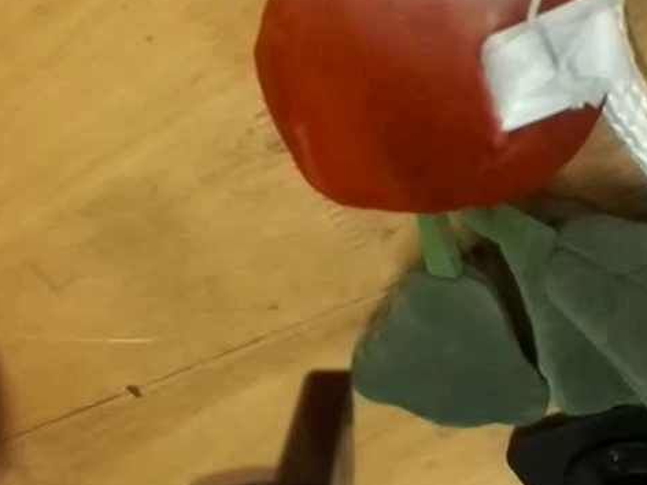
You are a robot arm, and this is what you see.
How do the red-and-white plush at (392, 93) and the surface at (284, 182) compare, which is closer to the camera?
red-and-white plush at (392, 93)
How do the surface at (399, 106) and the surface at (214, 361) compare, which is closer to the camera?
surface at (399, 106)
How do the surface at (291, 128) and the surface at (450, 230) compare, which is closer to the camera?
surface at (291, 128)
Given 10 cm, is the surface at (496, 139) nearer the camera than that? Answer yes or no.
no
